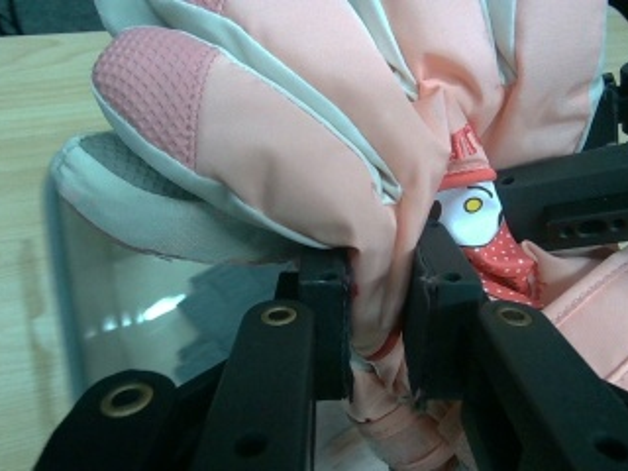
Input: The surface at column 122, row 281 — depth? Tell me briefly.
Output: Somewhere near 27.8 cm.
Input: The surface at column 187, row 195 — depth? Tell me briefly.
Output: Somewhere near 7.7 cm.
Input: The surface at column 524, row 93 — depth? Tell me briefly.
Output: Somewhere near 8.1 cm.
